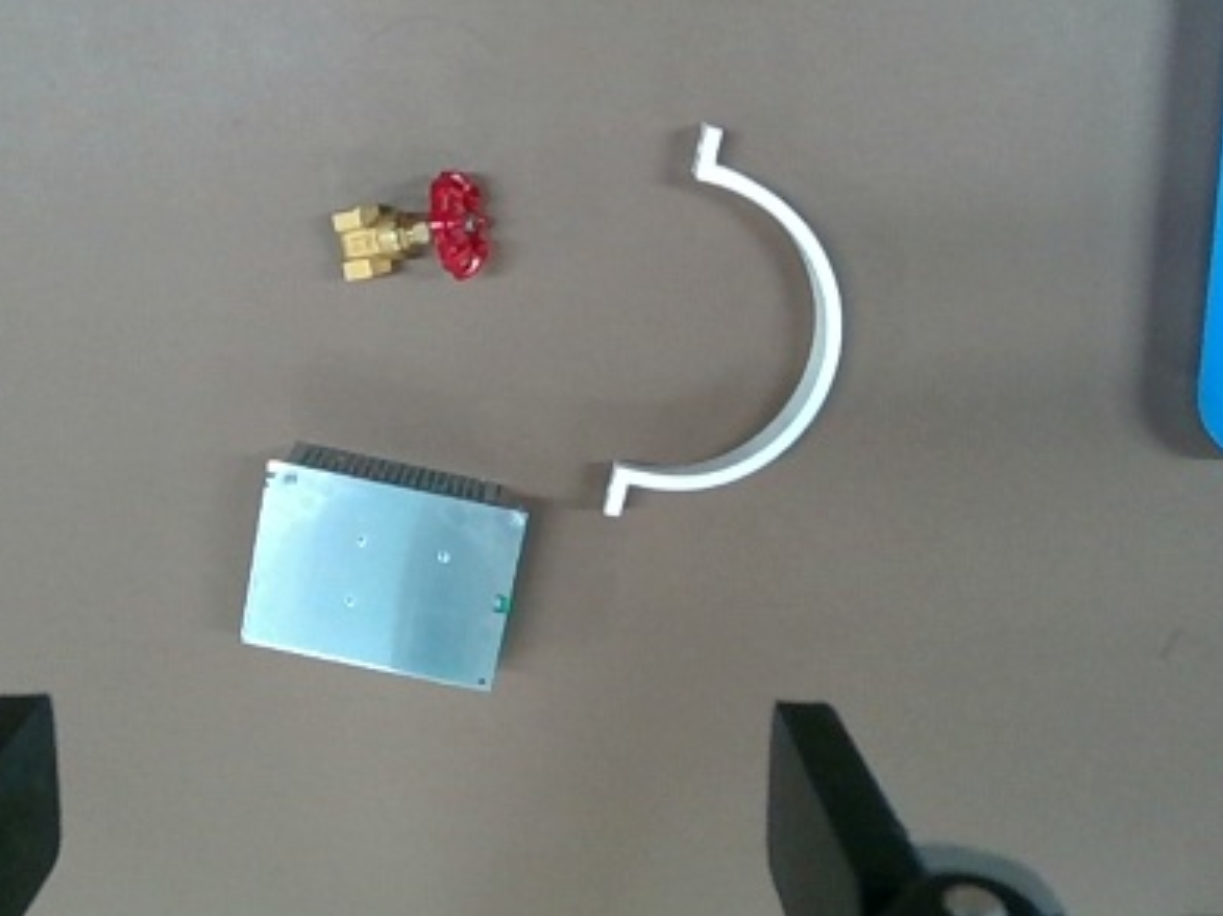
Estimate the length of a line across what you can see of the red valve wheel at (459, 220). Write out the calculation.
Physical size ~ 5.0 cm
Edge pixels: (459, 173), (459, 279)
Size in the image = 279 - 173 = 106 px
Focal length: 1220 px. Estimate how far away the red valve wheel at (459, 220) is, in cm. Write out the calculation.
Depth = focal length * physical size / size in the image = 1220 * 5.0 / 106 = 57.5 cm
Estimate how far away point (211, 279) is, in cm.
61.9
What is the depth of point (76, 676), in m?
0.66
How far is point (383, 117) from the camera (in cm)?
60.0
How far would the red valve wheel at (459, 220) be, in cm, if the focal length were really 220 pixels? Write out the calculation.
Depth = focal length * physical size / size in the image = 220 * 5.0 / 106 = 10.4 cm
